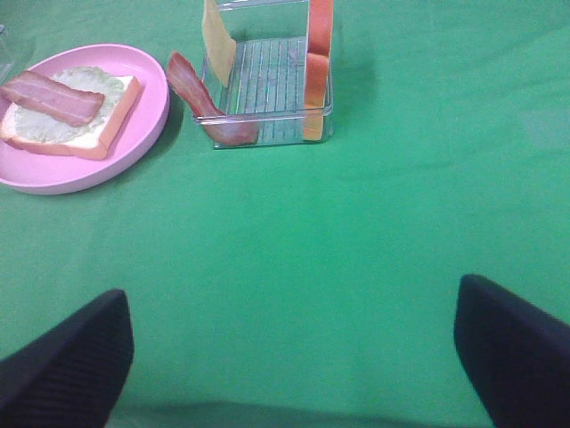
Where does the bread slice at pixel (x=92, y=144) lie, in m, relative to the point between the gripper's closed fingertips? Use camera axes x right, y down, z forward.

(-0.187, -0.083, 0.315)

